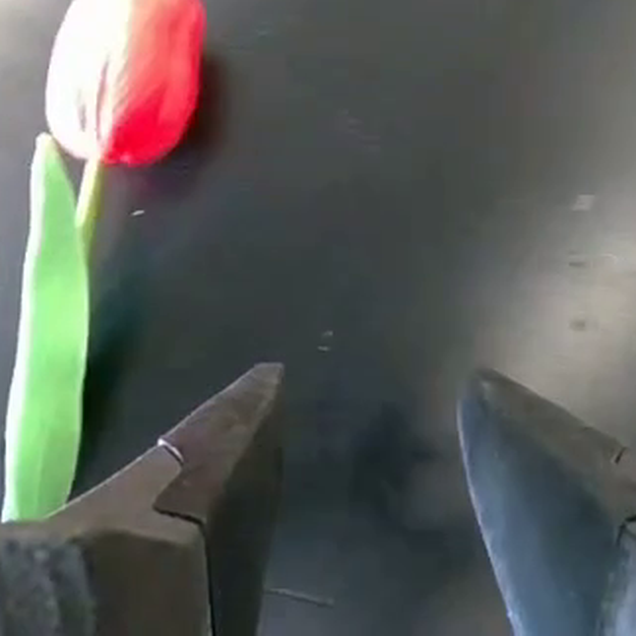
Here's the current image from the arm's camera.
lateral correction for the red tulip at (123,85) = left
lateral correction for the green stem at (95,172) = left
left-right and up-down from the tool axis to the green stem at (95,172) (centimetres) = 6.6 to the left, 2.8 up
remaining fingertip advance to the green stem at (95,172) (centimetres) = 6.0
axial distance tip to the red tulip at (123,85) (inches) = 2.1
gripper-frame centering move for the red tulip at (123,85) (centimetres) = 5.5 to the left, 4.9 up
